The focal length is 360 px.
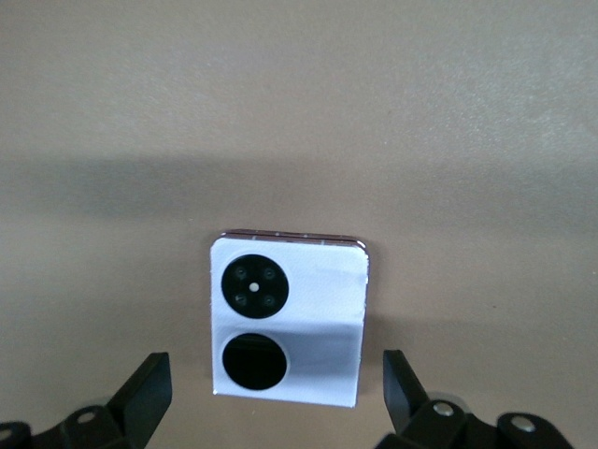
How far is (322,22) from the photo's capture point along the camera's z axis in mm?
152

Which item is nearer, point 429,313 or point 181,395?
point 429,313

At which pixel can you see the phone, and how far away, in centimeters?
[286, 324], 16.5 centimeters

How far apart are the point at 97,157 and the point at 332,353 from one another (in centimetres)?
14.6

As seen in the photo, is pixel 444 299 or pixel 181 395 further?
pixel 181 395

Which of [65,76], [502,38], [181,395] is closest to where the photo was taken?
[502,38]

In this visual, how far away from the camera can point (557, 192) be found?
157 mm

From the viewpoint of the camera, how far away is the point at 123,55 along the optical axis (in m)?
0.163

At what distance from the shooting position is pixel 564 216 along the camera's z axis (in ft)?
0.522

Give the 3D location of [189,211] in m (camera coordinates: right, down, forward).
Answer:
(-0.054, -0.007, 0.175)

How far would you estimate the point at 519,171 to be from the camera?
0.157 m

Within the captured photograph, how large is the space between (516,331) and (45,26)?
0.859ft

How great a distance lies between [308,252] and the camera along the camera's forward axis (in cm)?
15.7

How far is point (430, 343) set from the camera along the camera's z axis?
17.8cm

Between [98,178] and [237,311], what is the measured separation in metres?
0.095

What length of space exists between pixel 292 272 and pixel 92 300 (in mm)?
113

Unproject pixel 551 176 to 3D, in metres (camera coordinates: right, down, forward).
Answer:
(0.109, -0.022, 0.156)

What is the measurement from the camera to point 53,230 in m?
0.185
